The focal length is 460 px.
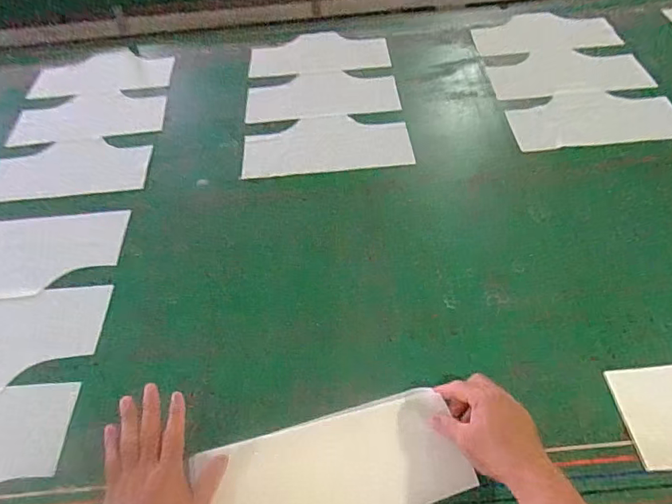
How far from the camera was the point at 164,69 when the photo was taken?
1.154 meters

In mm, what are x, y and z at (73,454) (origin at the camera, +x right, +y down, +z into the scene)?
(-347, 267, 606)

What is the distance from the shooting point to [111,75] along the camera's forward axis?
3.748ft

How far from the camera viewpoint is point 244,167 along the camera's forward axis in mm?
889

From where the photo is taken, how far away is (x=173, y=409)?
55.1 cm

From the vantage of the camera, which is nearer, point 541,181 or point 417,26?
point 541,181

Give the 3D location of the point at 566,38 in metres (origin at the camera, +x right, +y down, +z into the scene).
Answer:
(0.564, -0.521, 1.118)

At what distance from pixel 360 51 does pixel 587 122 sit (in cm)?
55.7

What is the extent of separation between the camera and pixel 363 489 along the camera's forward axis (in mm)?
538

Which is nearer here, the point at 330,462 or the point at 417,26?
the point at 330,462

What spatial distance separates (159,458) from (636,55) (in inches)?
50.11

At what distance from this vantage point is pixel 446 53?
110.3 cm

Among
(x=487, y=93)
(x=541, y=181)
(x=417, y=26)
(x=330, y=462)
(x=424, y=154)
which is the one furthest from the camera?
(x=417, y=26)

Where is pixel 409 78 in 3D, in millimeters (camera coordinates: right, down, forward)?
(169, -397, 1048)

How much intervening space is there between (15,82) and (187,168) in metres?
0.655

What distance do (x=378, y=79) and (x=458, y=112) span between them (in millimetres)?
214

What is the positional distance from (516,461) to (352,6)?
4.144 ft

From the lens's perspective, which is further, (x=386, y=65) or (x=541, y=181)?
(x=386, y=65)

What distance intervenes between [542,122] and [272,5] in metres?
0.865

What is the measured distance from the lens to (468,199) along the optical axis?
817 millimetres

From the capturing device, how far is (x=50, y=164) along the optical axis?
952mm

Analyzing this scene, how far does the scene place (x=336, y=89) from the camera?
3.427 ft

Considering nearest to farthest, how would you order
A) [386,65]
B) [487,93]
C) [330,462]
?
1. [330,462]
2. [487,93]
3. [386,65]
